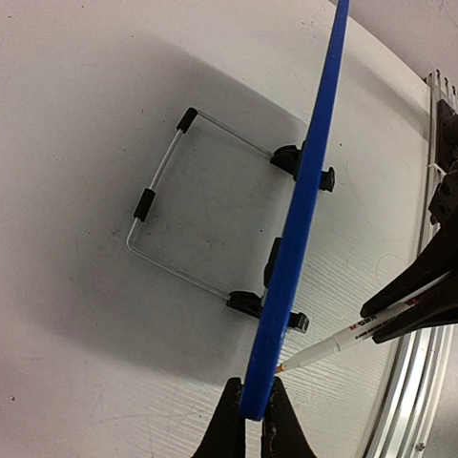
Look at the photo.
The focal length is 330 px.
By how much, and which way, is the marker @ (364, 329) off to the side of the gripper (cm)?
5.1 cm right.
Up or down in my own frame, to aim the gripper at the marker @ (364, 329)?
Down.
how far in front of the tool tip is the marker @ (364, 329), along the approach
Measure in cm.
4.7 cm.
